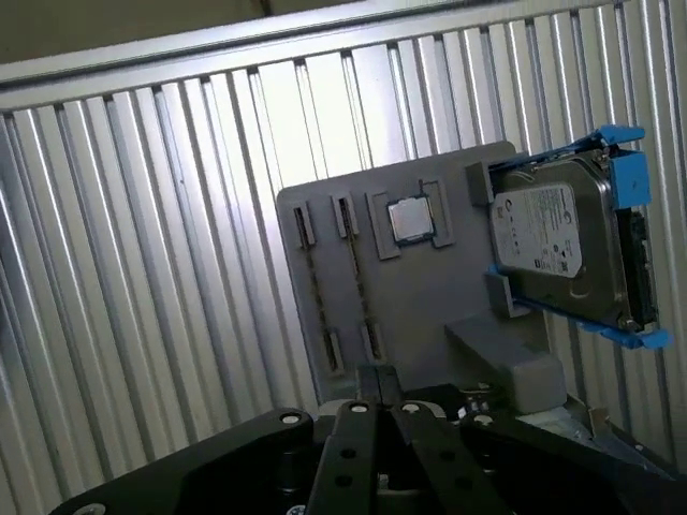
Q: Give the 3D distance separating the point at (17, 441) and the point at (132, 24). Answer in centimeters. Format: JSON
A: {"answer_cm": 36.9}
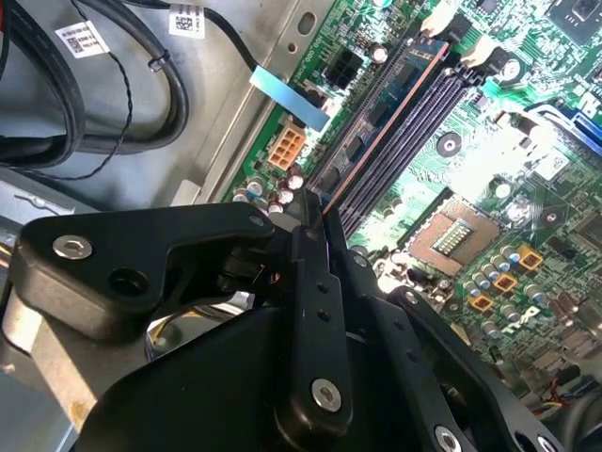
Q: Give the 3D distance separating the point at (365, 33) and the point at (204, 320). Answer in centimeters. Format: JSON
A: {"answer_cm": 19.3}
